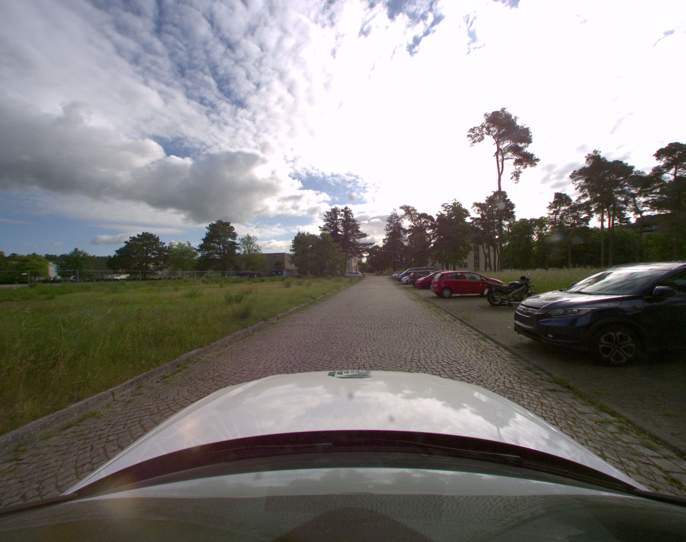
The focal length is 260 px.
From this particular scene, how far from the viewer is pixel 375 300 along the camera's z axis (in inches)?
515

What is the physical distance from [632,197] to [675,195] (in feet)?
16.2

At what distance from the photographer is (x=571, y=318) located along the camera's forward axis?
4.14m

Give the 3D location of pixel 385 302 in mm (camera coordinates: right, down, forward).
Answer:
(2106, 1452, 12073)

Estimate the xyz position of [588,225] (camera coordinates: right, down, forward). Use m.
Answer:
(59.95, -10.81, 61.75)

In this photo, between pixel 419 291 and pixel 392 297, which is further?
pixel 419 291

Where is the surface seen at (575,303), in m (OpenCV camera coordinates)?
(3.89, 0.52, 4.22)

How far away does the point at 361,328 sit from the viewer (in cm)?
694

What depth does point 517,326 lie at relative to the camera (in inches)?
211

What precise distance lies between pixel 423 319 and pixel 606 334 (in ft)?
14.0

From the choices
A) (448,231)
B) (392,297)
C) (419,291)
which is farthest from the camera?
(448,231)

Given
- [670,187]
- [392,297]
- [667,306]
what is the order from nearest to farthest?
[667,306]
[392,297]
[670,187]

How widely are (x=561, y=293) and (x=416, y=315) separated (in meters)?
4.16

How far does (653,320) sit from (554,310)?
4.00 feet

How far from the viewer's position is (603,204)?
133ft

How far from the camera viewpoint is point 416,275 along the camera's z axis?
24498mm

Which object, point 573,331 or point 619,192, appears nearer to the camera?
point 573,331

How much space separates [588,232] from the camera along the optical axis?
6681 centimetres

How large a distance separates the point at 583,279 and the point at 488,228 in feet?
260

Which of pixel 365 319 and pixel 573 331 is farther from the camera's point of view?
pixel 365 319

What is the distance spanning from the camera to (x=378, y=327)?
687cm

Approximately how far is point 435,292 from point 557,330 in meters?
10.6

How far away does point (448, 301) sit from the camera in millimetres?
12929
